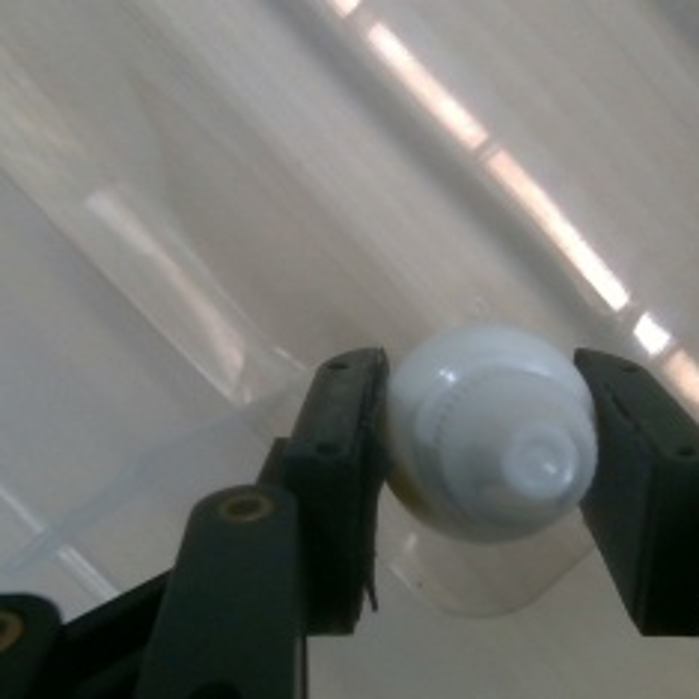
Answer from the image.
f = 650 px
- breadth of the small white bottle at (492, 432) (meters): 0.03
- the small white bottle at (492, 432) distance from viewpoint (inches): 3
